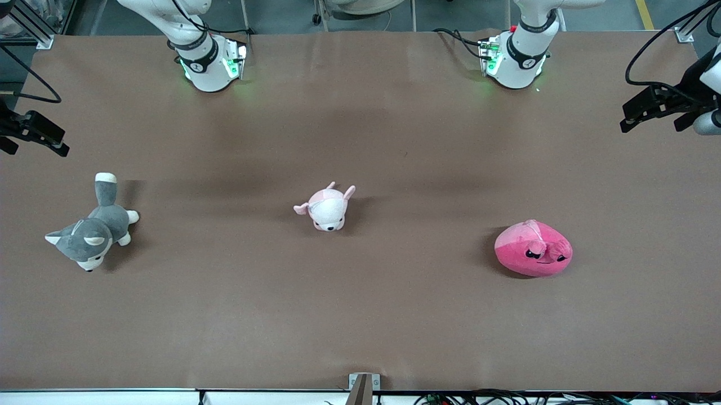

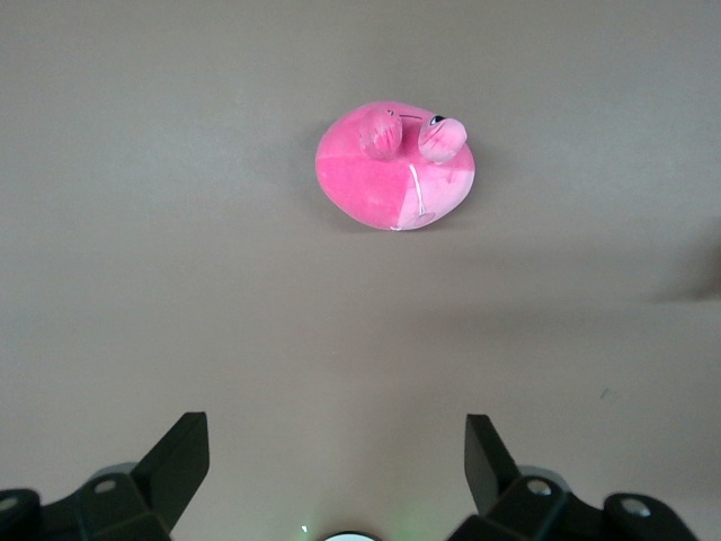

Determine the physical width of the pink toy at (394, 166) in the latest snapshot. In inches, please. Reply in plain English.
Close to 7.3 inches.
